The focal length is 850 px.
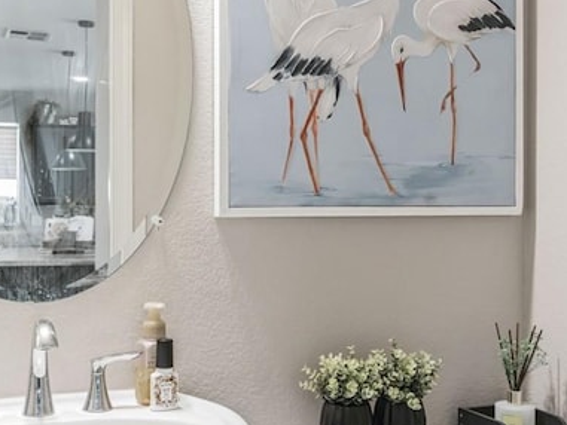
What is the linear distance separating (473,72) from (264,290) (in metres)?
0.63

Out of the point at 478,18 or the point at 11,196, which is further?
the point at 478,18

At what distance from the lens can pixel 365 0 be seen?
167 centimetres

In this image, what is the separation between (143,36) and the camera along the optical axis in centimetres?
153

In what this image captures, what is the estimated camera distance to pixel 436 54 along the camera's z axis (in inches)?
68.0

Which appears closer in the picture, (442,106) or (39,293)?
(39,293)

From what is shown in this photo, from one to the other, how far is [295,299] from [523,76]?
678 mm

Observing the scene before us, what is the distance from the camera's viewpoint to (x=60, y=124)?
1478 millimetres

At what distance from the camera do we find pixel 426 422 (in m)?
1.62

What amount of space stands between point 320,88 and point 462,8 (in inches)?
14.0

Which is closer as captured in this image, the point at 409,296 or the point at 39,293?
the point at 39,293

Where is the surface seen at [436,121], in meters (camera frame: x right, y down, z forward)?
(0.31, -0.18, 1.72)

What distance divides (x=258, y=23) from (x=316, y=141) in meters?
0.25

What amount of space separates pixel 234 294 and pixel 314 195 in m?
0.24

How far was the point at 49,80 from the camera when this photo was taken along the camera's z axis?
147 centimetres

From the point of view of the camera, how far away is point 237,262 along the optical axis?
1611mm

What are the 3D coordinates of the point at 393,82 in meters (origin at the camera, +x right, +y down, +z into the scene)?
(0.22, -0.26, 1.69)

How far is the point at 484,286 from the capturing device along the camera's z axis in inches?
71.0

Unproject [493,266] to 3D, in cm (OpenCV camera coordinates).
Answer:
(44, 11, 181)

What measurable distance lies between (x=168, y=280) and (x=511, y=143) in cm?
77

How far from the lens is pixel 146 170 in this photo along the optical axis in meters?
1.54
